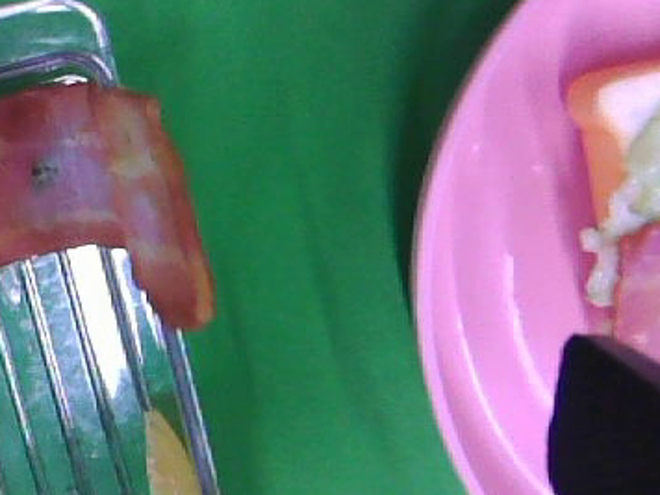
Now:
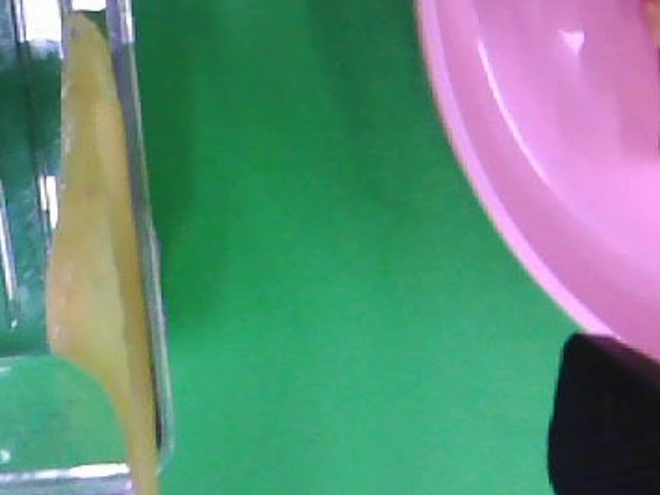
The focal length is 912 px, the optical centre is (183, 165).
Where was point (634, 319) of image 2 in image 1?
out of view
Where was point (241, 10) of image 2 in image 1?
[287, 381]
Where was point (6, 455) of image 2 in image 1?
out of view
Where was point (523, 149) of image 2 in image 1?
[538, 475]
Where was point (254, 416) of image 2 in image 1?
out of view
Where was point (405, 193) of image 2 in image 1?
out of view
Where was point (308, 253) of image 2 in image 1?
out of view
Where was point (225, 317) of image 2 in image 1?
out of view
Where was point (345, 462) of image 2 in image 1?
out of view
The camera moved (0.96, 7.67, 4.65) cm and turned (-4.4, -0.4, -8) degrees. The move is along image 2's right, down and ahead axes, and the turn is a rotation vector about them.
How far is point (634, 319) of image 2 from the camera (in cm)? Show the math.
Same point in image 1: out of view, so can't triangulate
Depth: about 19.0 cm
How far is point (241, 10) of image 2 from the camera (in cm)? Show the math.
Same point in image 1: (287, 381)
Lens distortion: small
With the camera's turn undone = (287, 381) rotated by (4.4, 0.4, 8) degrees = (266, 321)
Shift in y = 321 - 10 = 311 px
Pixels from centre = 321 - 165 = 156 px
Depth = (focal length * move down - pixels from centre * move ahead) / shift = (912 * 7.67 - 156 * 4.65) / 311 = (6995.04 - 725.4) / 311 = 6269.64 / 311 = 20.2 cm
